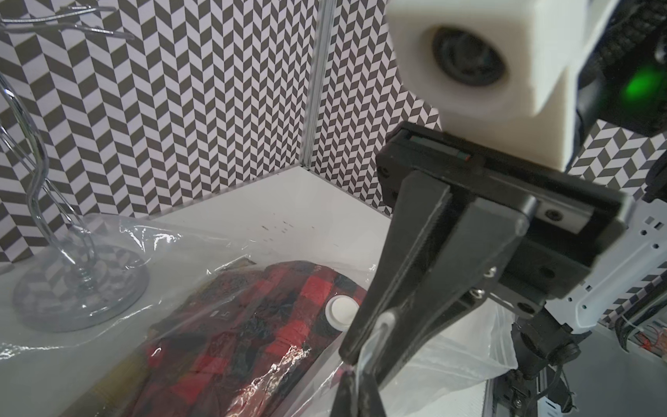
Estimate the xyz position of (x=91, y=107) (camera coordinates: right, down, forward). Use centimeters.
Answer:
(-37.7, -14.7, 41.3)

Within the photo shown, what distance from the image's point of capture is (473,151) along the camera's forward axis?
0.12 metres

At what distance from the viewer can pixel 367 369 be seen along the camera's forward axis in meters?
0.10

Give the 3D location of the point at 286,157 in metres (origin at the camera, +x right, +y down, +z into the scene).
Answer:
(-0.156, -0.158, 0.884)

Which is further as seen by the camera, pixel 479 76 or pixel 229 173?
pixel 229 173

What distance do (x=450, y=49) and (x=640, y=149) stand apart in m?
0.70

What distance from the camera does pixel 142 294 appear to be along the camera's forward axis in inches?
16.24

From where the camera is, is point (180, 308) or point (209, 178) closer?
point (180, 308)

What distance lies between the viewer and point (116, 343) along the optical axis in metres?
0.35

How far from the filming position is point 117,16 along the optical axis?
0.39m

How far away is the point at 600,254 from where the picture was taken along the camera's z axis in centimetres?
9.5

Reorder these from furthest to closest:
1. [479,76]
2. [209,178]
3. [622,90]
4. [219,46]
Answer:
[209,178] > [219,46] > [622,90] > [479,76]

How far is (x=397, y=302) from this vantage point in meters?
0.11

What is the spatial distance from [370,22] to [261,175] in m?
0.48

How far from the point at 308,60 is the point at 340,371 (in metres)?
0.74

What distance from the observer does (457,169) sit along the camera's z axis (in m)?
0.11

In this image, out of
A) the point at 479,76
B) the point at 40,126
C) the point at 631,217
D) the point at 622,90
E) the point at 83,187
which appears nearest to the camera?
the point at 479,76

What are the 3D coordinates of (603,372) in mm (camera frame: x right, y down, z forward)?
(538, 306, 505)

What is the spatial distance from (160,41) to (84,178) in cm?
25.4

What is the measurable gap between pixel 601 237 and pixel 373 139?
0.73 meters

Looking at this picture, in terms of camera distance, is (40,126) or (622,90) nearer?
(622,90)

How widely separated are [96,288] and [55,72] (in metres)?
0.29

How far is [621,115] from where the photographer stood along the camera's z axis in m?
0.15
